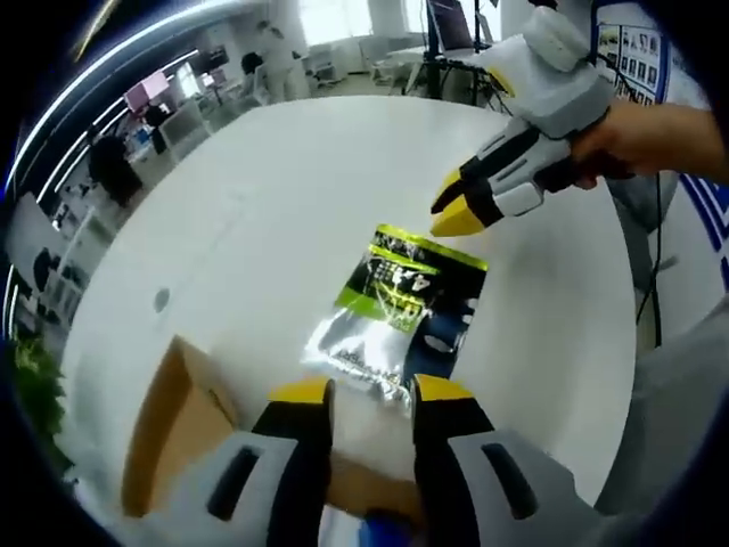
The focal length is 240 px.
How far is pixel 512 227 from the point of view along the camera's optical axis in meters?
0.243

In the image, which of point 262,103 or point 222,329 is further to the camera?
point 262,103

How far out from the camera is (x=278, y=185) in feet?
1.131

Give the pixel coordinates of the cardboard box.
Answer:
[182,429]

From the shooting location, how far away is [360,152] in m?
0.364

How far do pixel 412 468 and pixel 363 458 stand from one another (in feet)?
0.127

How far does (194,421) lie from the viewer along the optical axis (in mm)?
148

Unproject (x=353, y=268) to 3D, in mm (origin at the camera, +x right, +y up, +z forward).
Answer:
(-20, 3, 240)

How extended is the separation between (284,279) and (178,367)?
0.498 feet

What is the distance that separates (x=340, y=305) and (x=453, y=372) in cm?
11.6

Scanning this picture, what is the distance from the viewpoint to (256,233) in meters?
0.291

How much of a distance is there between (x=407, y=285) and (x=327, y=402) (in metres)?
0.148

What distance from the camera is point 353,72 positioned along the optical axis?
3.405 m

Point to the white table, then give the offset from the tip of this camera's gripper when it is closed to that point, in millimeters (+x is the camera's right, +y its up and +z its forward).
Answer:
[262, 205], offset (-163, 149, 198)

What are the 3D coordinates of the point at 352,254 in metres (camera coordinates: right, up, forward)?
(-0.022, 0.018, 0.249)

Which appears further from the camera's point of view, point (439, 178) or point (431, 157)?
point (431, 157)

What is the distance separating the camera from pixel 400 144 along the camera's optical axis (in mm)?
364

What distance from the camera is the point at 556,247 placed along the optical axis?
0.723 ft

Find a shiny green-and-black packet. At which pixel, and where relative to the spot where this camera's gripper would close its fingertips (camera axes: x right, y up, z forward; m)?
(404, 308), offset (0.030, 0.019, 0.084)

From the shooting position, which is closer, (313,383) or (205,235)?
(313,383)
